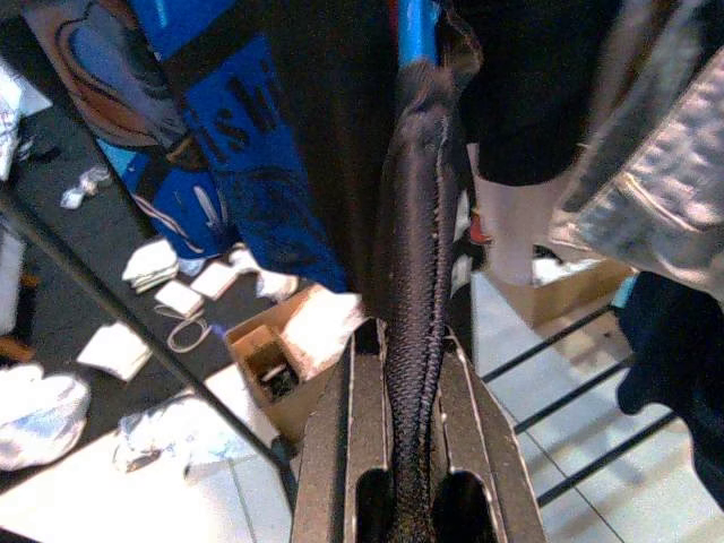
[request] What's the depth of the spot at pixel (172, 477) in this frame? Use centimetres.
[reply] I'd estimate 101 cm.
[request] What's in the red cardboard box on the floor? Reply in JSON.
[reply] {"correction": "The cardboard box on the floor is brown, not red", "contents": "something white and a smaller box with dark items"}
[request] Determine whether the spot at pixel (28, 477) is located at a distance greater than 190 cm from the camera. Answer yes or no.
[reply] no
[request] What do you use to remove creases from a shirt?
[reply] An iron
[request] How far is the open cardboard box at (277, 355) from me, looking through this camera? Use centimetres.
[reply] I'd say 103 cm.
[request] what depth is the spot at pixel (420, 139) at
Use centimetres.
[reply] Close to 10 cm.
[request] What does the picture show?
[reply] A gripper holds dark fabric among hanging clothes, above a floor scattered with cardboard boxes, white bundles and papers.
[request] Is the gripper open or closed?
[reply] Closed on dark fabric
